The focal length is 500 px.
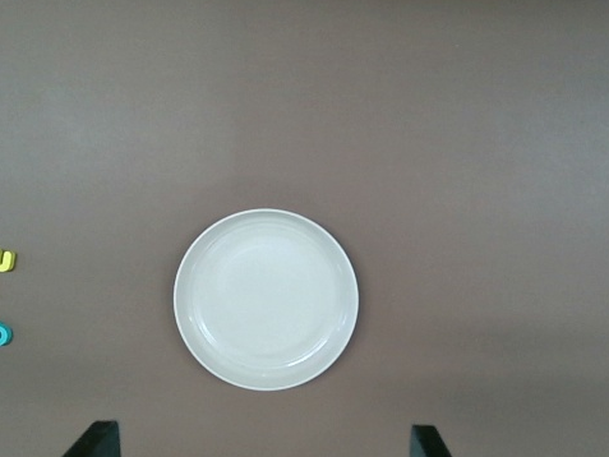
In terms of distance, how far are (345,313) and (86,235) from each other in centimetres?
30.2

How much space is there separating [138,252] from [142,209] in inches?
1.87

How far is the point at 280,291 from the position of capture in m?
0.548

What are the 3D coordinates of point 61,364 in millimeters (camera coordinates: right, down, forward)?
(-280, 157, 557)

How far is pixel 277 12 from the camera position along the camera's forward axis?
54.1cm

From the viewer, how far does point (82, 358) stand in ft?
1.827

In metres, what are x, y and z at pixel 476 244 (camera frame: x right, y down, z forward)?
(0.191, 0.018, 0.549)

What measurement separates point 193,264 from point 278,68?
232 mm

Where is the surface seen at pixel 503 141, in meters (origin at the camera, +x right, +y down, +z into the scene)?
(0.217, -0.095, 0.545)

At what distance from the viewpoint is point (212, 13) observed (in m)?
0.541

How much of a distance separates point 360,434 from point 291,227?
25.2 centimetres

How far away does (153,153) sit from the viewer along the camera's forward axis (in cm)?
54.7

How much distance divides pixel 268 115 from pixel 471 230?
0.257 metres

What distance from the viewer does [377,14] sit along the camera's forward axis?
0.541 metres

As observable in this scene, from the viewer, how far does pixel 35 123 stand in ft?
1.793

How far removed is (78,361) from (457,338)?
434 millimetres

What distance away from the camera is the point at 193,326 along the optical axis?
542 millimetres

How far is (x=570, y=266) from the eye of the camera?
55.0 cm
